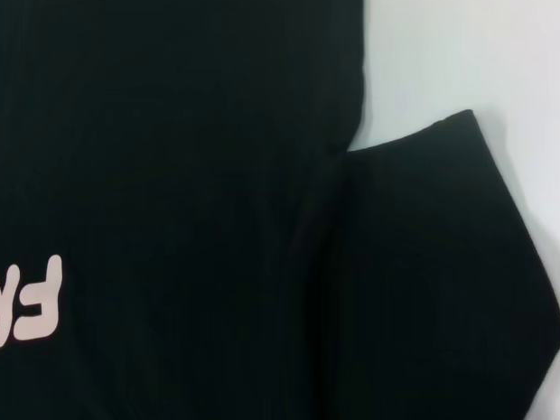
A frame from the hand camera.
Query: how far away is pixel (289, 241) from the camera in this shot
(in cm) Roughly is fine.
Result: 25 cm.
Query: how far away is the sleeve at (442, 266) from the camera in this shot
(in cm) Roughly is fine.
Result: 21 cm.
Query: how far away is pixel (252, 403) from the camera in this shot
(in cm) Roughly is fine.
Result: 23 cm.
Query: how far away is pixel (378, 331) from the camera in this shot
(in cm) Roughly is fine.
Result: 22 cm.
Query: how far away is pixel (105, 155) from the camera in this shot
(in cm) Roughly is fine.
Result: 33 cm.
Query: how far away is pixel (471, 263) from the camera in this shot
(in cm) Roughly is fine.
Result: 21 cm.
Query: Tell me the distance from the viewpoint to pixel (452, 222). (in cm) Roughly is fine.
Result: 22 cm.
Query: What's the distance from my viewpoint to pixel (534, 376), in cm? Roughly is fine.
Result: 19 cm.
